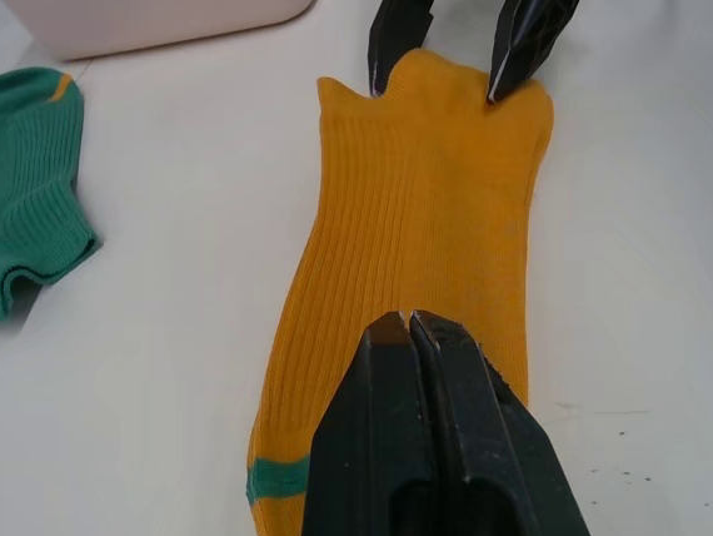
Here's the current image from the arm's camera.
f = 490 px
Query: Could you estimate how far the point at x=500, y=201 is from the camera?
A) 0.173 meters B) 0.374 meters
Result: A)
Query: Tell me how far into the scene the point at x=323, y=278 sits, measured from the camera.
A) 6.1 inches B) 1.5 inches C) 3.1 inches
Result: A)
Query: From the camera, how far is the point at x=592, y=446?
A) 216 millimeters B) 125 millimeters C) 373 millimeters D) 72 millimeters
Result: B)
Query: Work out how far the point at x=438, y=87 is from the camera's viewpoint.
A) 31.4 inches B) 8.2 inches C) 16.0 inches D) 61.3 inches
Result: B)
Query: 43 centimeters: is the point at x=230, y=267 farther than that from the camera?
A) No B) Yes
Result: A)
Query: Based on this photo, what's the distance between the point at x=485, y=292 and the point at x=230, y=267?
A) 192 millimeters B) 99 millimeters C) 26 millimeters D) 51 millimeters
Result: B)
